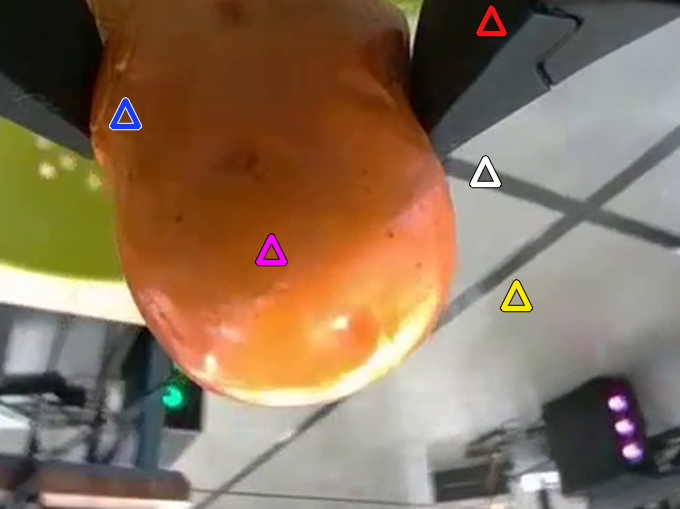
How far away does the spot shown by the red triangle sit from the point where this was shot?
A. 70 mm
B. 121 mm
A
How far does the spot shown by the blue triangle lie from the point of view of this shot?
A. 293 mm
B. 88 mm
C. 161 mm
B
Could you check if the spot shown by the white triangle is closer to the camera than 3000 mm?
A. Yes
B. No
A
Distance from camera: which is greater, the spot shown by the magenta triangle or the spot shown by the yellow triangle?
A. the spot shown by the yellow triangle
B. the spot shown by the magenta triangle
A
